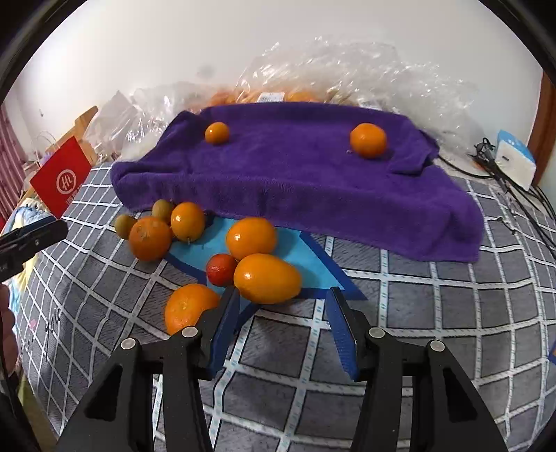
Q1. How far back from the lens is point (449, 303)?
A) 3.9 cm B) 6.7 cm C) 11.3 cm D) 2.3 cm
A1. C)

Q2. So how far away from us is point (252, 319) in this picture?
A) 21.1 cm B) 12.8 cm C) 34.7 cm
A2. B)

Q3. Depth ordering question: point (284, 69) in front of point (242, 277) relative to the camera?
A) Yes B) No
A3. B)

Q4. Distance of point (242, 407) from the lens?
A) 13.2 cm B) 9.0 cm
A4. B)

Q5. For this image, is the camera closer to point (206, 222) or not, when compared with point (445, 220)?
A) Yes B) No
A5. B)

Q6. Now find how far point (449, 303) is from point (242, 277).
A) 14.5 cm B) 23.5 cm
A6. A)

